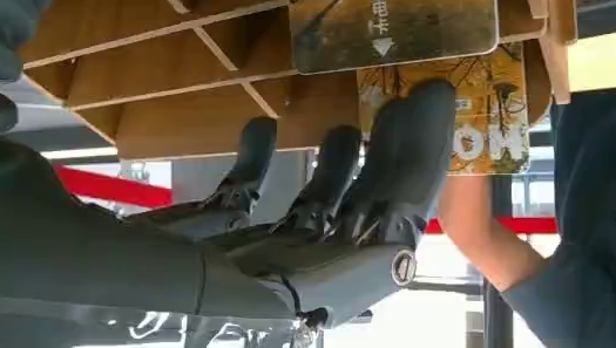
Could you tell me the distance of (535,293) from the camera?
0.588 meters

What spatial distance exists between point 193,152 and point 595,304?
55.0 centimetres

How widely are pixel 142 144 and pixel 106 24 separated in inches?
2.57

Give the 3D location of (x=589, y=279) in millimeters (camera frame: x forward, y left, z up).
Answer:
(584, -337, -127)

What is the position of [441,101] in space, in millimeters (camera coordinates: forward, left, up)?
(133, -36, 20)

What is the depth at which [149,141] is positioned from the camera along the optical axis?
0.228 meters

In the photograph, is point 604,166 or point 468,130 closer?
point 468,130

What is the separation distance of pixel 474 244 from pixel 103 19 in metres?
0.505

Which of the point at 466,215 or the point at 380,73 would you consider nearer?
the point at 380,73

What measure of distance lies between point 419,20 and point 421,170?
38 millimetres

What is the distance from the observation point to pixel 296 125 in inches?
7.40

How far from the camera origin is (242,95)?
0.671 feet

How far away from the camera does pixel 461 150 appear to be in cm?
15.2

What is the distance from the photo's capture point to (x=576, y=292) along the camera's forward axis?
580 mm

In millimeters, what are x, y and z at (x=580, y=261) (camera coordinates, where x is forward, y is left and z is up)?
(600, -335, -109)

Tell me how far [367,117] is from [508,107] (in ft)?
0.150

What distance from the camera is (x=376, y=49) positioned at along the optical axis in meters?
0.121

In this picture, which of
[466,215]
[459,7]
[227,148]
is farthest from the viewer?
[466,215]

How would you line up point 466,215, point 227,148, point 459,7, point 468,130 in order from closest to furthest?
1. point 459,7
2. point 468,130
3. point 227,148
4. point 466,215

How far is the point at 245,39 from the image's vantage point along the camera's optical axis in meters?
0.173

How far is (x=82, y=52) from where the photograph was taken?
185mm

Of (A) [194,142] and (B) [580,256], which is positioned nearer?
(A) [194,142]

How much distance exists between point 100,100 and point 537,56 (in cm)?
16.5
